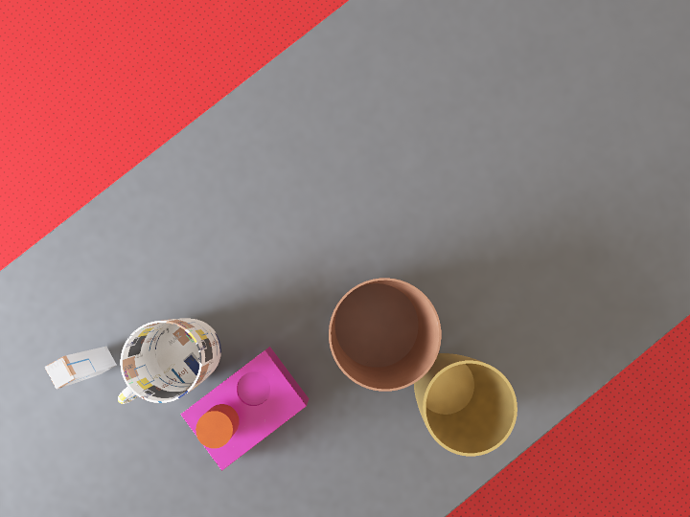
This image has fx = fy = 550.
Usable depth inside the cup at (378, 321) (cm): 12.5 cm
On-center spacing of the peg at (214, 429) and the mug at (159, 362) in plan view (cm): 8.2 cm
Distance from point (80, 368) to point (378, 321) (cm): 30.3 cm
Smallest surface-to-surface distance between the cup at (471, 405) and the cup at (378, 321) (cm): 0.8 cm
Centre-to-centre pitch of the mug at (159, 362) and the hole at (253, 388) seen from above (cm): 8.5 cm
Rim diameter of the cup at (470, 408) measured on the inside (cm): 7.8 cm
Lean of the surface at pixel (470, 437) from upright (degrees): 3 degrees
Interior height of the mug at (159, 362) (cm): 8.5 cm
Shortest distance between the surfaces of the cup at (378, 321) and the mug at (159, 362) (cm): 12.2 cm
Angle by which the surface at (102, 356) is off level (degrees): 90 degrees
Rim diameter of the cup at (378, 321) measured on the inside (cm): 9.5 cm
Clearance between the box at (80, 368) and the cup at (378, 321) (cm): 24.0 cm
